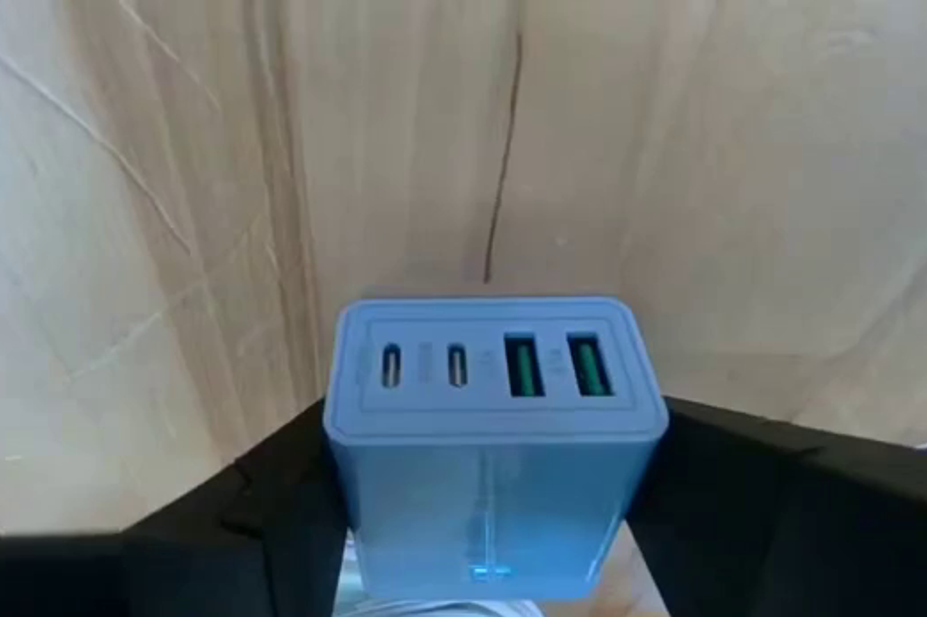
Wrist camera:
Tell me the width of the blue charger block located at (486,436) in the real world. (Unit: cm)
4
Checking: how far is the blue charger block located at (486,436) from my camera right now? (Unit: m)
0.07
